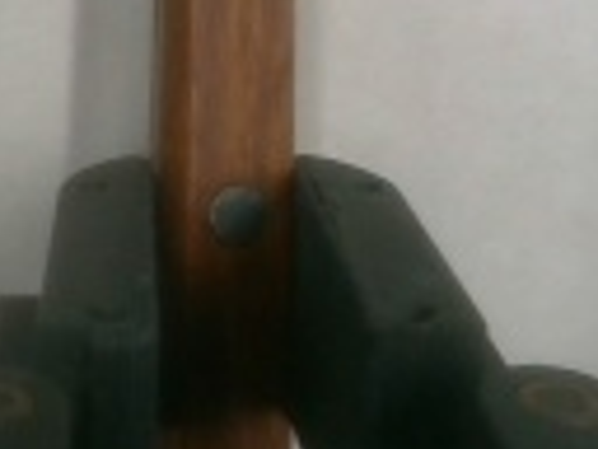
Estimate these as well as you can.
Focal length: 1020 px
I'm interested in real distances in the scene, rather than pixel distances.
- Work out how far the spot at pixel (53,95) is from the spot at pixel (432,427).
- I'd say 2.4 in.
- The spot at pixel (193,441) is how far from the camera?
- The camera is 3.5 in from the spot at pixel (193,441).
- How far away does the spot at pixel (282,217) sit from the point where this was shot?
- Depth: 3.6 in.
